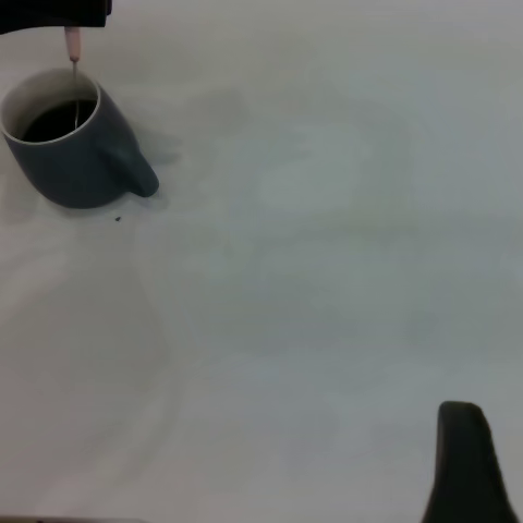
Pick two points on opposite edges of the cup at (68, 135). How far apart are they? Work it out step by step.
True size ≈ 10.5 cm
Opposite edges: (35, 75), (106, 203)
Apparent size = √((106 - 35)² + (203 - 75)²) = 146 px
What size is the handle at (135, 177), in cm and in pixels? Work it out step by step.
True size ≈ 4.8 cm
Opposite edges: (115, 145), (148, 196)
Apparent size = √((148 - 115)² + (196 - 145)²) = 61 px
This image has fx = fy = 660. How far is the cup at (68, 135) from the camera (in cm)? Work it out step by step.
Distance from the camera = focal length × true size / apparent size = 660 × 10.5 / 146 = 47.5 cm
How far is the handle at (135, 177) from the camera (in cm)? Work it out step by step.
Distance from the camera = focal length × true size / apparent size = 660 × 4.8 / 61 = 51.9 cm
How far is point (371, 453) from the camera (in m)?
0.422
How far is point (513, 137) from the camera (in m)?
0.541
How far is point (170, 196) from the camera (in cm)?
52.2
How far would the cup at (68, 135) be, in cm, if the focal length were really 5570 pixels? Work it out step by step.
Distance from the camera = focal length × true size / apparent size = 5570 × 10.5 / 146 = 400.6 cm
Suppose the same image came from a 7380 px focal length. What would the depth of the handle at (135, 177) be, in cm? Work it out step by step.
Distance from the camera = focal length × true size / apparent size = 7380 × 4.8 / 61 = 580.7 cm
